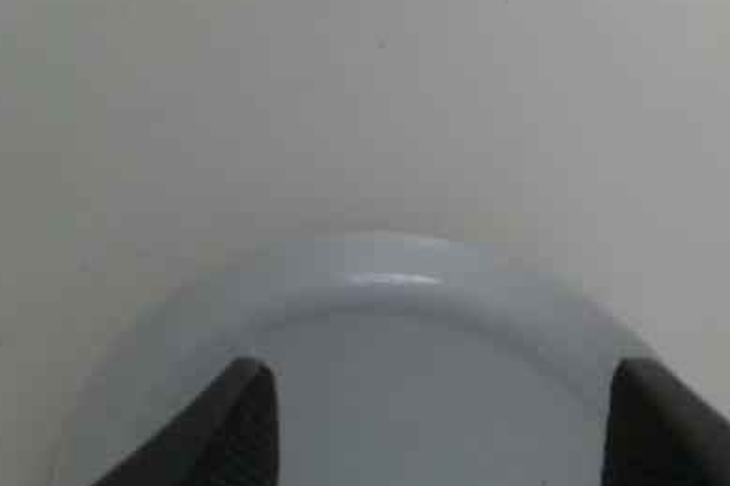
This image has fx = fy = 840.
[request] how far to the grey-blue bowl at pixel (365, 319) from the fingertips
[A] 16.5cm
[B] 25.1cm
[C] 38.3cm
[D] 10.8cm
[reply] A
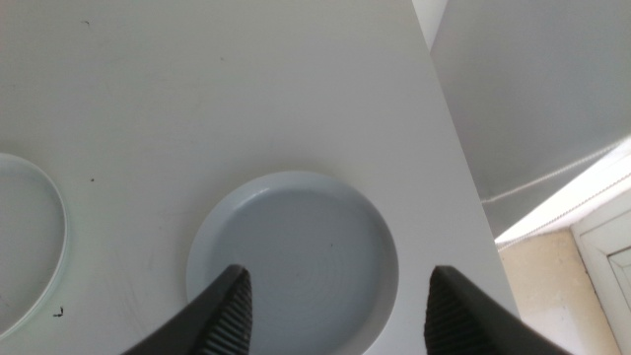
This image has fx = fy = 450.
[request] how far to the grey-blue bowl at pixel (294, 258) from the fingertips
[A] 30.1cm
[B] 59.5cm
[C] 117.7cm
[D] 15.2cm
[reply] A
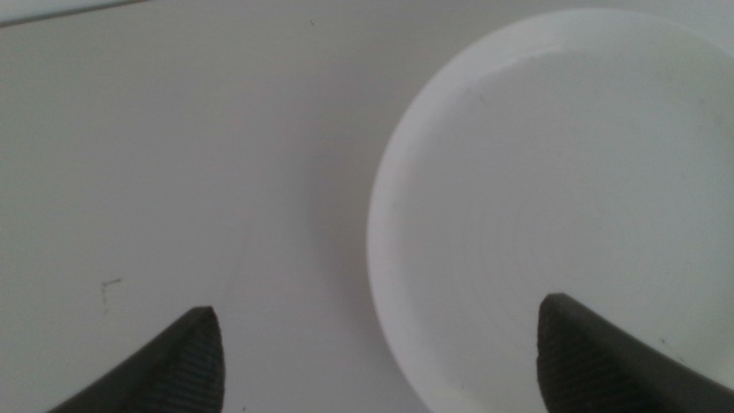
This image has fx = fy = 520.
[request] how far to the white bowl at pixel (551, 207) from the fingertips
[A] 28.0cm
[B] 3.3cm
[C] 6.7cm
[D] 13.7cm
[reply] D
